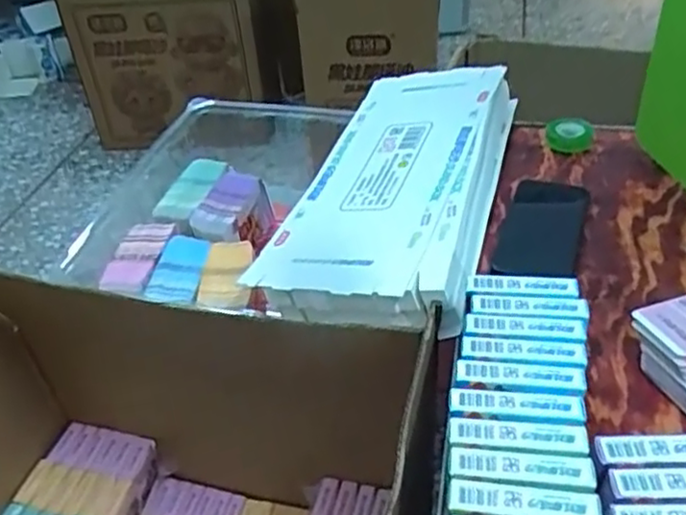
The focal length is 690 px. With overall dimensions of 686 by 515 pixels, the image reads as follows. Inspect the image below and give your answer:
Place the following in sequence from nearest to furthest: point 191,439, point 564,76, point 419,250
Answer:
1. point 419,250
2. point 191,439
3. point 564,76

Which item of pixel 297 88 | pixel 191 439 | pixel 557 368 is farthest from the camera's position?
pixel 297 88

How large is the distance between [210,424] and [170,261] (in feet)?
0.679

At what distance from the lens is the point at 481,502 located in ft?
1.415

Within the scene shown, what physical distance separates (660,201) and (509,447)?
0.421 metres

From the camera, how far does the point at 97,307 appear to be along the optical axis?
2.313ft

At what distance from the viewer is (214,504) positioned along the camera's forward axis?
0.982 meters

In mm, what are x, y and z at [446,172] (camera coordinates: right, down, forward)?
(111, -91, 736)

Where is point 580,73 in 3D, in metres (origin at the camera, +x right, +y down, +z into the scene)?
(0.434, -0.336, 1.250)

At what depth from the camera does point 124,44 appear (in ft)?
5.965

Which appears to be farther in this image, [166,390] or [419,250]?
[166,390]

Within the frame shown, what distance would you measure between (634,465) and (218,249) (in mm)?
544

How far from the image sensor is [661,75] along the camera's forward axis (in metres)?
0.760

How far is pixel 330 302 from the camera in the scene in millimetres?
658

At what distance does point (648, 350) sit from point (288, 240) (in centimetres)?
36.7

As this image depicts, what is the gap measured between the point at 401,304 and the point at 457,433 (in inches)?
6.73

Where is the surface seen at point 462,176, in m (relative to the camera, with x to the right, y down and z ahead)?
(0.127, -0.086, 0.728)

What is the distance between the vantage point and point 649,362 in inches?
22.38

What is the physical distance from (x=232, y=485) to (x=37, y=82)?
2.199 m

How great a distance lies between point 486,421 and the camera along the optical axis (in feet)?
1.562

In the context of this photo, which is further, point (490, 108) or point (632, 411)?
point (490, 108)

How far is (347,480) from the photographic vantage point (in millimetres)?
885

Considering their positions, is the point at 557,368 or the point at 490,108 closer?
the point at 557,368
